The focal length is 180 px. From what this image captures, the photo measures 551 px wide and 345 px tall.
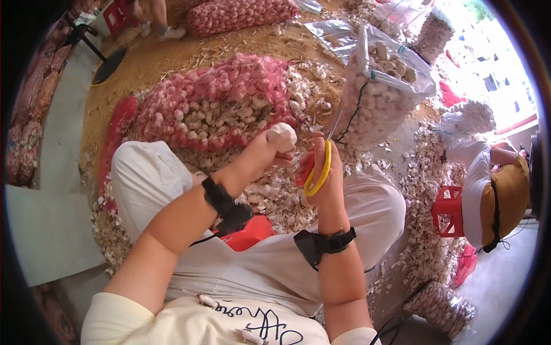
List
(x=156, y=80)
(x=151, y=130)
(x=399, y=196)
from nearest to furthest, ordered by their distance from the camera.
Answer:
(x=399, y=196) → (x=151, y=130) → (x=156, y=80)

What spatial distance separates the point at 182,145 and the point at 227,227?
22.07 inches

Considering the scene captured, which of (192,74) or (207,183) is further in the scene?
(192,74)

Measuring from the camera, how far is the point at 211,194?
0.940ft

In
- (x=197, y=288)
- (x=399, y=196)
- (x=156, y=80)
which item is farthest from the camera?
(x=156, y=80)

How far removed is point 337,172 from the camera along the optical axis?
0.971ft

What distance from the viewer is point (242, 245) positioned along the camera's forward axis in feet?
1.401

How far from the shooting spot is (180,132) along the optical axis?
65.0 cm

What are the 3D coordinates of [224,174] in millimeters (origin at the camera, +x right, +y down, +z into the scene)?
(-86, -2, 294)

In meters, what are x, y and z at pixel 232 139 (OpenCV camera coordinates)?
(-0.174, -0.155, 0.718)

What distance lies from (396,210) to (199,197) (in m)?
0.401

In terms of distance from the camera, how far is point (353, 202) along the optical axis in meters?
0.381

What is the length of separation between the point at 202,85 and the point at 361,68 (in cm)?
59.4

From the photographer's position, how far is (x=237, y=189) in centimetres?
30.3

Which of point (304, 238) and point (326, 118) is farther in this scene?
point (326, 118)

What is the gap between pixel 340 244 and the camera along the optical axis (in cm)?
27.2

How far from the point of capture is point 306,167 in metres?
0.343

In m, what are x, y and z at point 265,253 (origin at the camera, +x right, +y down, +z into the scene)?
(-0.019, 0.169, 0.363)

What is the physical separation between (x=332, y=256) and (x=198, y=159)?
2.352ft

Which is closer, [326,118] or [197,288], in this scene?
[197,288]

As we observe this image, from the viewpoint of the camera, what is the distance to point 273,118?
0.735 meters

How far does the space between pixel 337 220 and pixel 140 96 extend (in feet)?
3.908

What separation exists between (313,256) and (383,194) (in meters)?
0.205
